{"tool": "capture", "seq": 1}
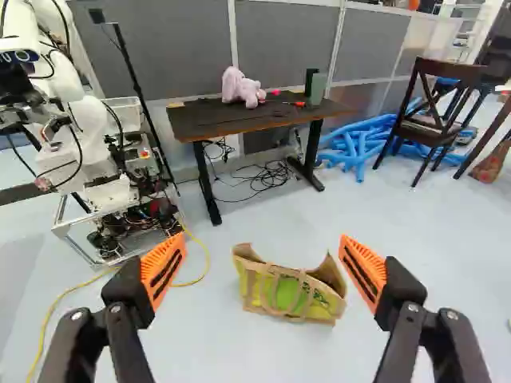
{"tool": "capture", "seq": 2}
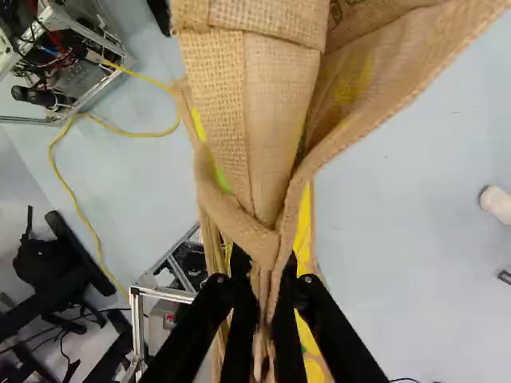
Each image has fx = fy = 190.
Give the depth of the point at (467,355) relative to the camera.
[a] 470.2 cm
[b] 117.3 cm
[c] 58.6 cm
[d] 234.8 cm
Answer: b
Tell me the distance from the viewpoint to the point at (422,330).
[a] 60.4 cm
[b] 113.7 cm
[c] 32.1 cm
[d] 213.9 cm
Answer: b
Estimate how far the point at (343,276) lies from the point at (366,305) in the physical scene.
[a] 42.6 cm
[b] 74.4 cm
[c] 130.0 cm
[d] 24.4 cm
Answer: d
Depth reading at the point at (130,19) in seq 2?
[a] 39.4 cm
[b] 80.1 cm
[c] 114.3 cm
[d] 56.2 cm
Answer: b
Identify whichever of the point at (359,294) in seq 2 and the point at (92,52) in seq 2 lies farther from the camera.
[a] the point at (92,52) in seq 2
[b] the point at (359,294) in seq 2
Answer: b
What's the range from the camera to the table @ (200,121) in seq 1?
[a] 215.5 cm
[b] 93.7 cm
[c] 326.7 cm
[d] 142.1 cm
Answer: b
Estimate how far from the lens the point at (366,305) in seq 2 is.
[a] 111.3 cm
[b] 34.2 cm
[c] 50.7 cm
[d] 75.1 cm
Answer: a
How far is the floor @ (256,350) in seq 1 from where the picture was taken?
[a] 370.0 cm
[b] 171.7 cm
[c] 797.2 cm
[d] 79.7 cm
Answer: d
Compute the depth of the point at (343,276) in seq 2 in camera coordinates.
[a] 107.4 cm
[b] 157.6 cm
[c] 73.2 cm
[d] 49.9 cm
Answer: a
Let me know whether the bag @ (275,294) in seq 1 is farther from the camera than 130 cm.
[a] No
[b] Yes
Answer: a
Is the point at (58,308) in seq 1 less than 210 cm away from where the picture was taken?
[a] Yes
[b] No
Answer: a
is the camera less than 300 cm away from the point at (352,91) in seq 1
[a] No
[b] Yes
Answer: b
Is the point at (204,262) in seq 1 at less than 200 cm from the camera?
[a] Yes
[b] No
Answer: a
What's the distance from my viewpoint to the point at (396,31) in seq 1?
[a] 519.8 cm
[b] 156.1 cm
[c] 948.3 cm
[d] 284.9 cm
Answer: b
